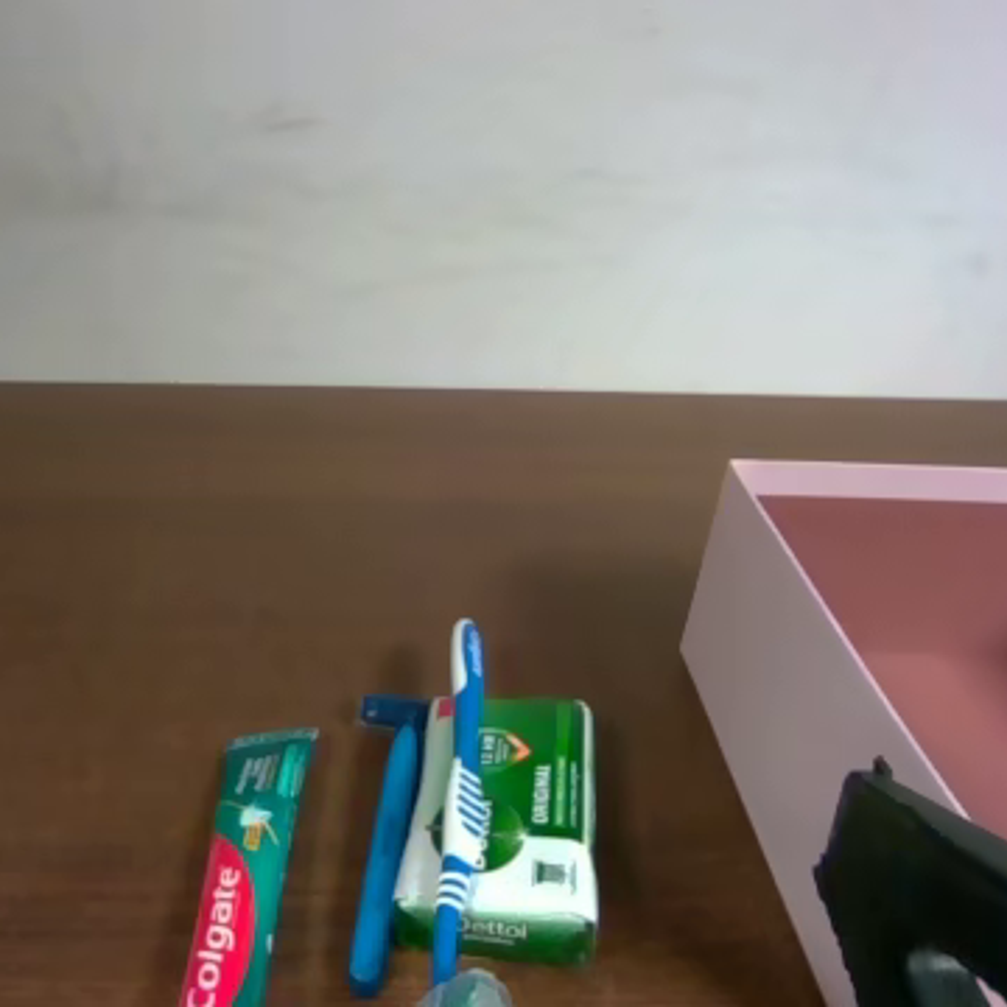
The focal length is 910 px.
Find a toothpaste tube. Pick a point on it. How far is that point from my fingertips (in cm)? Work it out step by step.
Where the fingertips would meet: pixel (387, 828), depth ≈ 9.5 cm
Toothpaste tube: pixel (267, 756), depth ≈ 31.2 cm
Forward = object depth - fingertip depth = 31.2 - 9.5 = 21.7 cm
Right of the fingertips ≈ -4.3 cm
Down from the fingertips ≈ 5.2 cm
Total distance = √(forward² + right² + down²) = √(21.7² + (-4.3)² + 5.2²) = 22.7 cm
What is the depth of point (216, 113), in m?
0.53
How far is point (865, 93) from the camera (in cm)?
54.0
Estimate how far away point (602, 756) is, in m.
0.34
